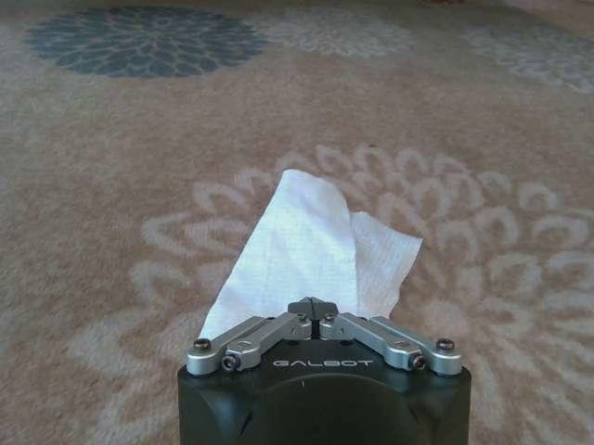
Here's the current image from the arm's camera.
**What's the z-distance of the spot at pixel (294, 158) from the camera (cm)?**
36.8

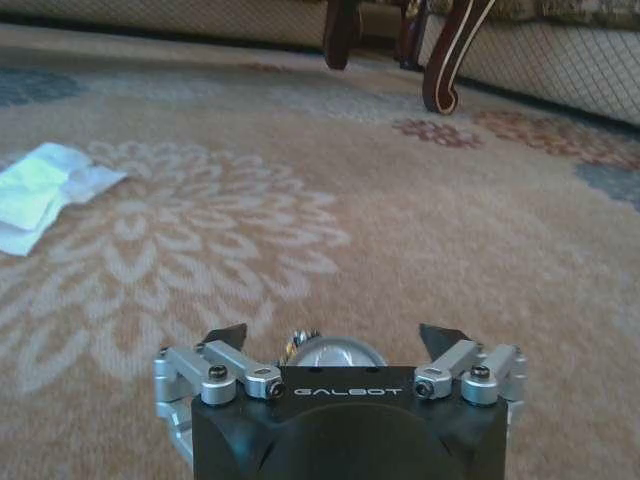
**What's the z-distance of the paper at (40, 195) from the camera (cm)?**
37.9

